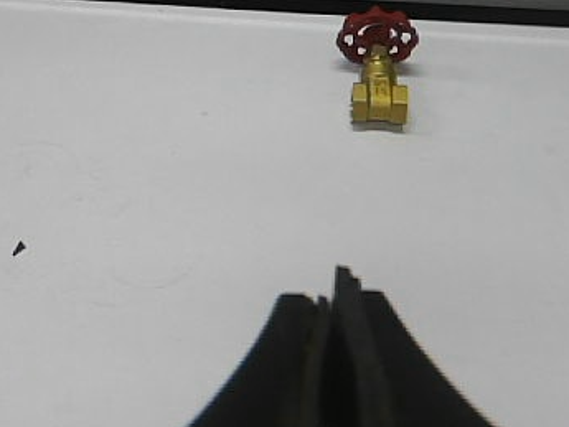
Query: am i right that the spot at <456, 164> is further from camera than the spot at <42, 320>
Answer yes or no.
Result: yes
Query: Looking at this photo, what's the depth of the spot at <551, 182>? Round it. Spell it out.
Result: forty-six centimetres
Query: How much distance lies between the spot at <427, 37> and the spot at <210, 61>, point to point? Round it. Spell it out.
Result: fifteen centimetres
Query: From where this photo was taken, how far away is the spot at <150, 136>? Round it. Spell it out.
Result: forty-eight centimetres
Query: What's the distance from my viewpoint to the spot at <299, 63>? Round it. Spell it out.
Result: fifty-three centimetres
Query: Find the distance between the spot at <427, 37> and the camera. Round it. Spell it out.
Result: fifty-six centimetres
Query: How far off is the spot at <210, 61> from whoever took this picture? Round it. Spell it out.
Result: fifty-three centimetres
